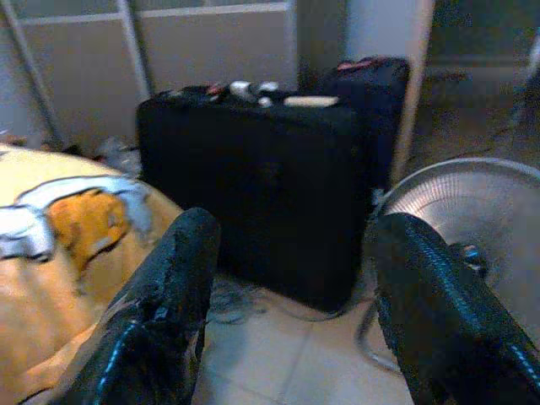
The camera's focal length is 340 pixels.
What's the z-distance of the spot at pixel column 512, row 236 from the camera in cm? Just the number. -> 63.5
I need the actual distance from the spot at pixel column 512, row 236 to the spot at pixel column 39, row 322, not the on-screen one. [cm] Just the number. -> 78.2
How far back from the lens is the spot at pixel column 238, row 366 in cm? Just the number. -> 86.3
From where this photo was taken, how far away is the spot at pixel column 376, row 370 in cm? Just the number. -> 81.6
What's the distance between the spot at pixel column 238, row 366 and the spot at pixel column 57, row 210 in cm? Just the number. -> 58.8
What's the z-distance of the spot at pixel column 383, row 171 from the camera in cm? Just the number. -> 92.7
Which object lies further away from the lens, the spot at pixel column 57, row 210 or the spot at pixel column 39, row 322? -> spot at pixel column 57, row 210
